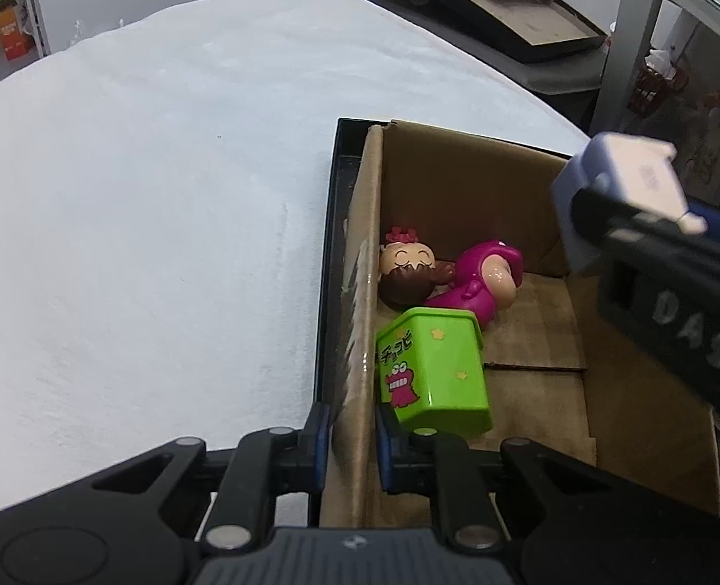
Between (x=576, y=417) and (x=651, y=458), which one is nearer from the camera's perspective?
(x=651, y=458)

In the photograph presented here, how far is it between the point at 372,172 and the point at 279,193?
0.13 meters

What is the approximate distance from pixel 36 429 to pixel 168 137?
0.23 m

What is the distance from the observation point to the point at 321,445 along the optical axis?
0.10m

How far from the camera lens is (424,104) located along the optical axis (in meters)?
0.35

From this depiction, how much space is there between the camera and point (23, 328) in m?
0.19

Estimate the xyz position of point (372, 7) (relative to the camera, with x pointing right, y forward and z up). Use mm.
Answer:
(17, 470, 375)

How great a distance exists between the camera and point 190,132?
0.30 m

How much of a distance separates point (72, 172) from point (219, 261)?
0.16 metres

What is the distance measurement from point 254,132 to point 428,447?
0.28 metres

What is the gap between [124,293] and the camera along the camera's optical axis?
0.22 m

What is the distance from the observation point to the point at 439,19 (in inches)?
21.79

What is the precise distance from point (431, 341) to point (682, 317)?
118 mm

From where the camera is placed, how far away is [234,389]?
0.20 meters

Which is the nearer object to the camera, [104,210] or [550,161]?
[550,161]

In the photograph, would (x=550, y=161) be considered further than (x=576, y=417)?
No

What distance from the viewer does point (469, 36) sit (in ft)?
1.70

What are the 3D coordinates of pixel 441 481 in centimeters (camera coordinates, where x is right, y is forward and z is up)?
(1.6, 7.5, -3.6)

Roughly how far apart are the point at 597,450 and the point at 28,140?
49.1cm

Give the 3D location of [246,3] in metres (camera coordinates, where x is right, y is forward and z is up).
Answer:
(-0.148, 0.456, 0.385)

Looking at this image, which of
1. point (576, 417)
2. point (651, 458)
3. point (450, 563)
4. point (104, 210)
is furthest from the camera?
point (104, 210)

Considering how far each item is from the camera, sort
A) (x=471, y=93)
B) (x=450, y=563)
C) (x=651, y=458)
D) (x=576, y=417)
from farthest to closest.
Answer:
1. (x=471, y=93)
2. (x=576, y=417)
3. (x=651, y=458)
4. (x=450, y=563)

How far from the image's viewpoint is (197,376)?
0.651 ft
